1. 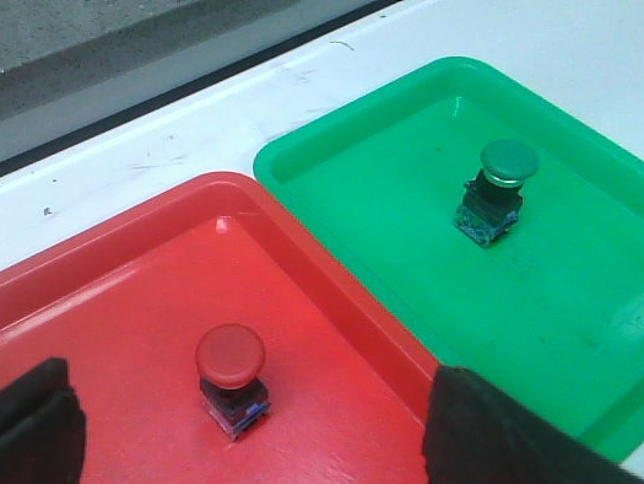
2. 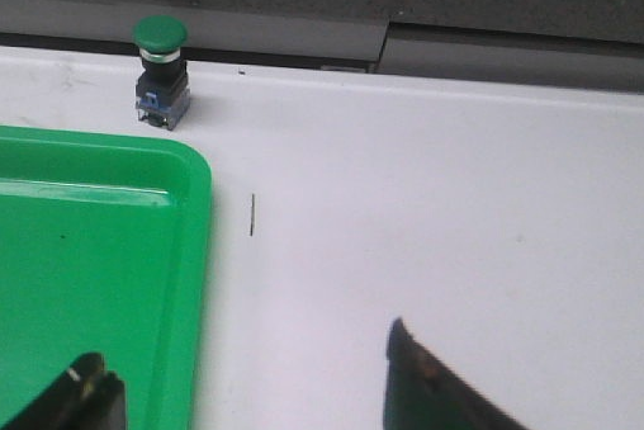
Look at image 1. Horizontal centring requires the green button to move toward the left.
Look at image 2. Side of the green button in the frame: left.
